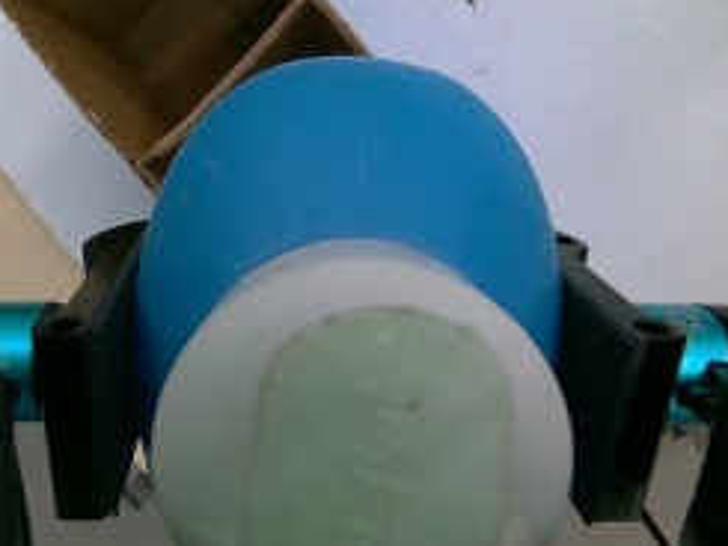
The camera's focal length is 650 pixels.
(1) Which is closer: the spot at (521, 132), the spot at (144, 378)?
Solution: The closer one is the spot at (144, 378).
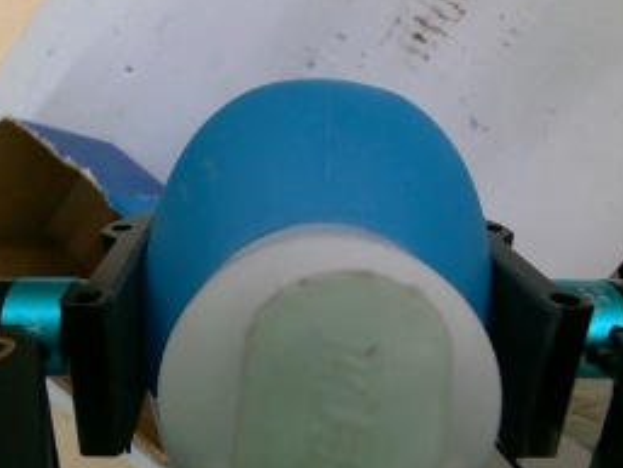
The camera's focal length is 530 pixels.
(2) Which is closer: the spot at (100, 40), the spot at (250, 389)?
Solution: The closer one is the spot at (250, 389).
